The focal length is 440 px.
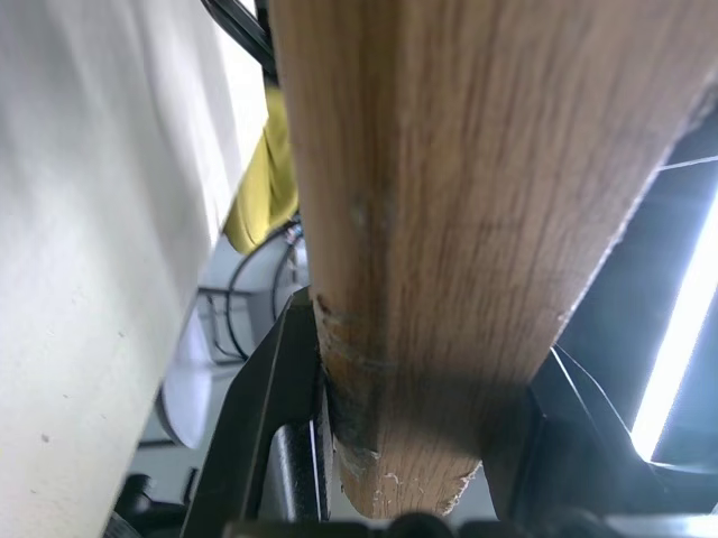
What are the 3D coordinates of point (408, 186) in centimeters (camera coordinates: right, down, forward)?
(0.5, -0.8, 4.0)

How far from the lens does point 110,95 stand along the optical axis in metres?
0.19

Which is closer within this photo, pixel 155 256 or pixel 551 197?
pixel 551 197

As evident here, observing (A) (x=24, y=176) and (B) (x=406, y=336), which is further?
(A) (x=24, y=176)

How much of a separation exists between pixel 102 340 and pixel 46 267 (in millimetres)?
45

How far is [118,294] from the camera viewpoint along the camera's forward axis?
196 millimetres

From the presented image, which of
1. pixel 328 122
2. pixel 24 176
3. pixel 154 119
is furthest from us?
pixel 154 119

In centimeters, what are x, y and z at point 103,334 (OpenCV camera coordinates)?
(-10.7, 2.7, 18.4)

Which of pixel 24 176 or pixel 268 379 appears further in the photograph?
pixel 24 176

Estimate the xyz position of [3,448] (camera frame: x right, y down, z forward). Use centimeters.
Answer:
(-10.7, 5.4, 13.1)

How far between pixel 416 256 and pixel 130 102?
0.21m

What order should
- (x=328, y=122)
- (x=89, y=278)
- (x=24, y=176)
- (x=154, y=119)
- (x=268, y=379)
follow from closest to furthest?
(x=328, y=122), (x=268, y=379), (x=24, y=176), (x=89, y=278), (x=154, y=119)

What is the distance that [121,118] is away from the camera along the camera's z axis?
198 millimetres

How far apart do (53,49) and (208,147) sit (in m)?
0.17

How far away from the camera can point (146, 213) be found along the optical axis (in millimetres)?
223

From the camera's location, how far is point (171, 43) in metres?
0.25

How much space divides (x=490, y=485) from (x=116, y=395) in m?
0.18

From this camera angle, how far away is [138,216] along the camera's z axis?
0.707ft

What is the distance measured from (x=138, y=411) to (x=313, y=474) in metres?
0.19

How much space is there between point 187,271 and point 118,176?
0.09 m

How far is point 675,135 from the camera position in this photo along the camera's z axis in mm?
39

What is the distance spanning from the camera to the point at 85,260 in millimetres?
172

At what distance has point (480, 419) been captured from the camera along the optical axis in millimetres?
65
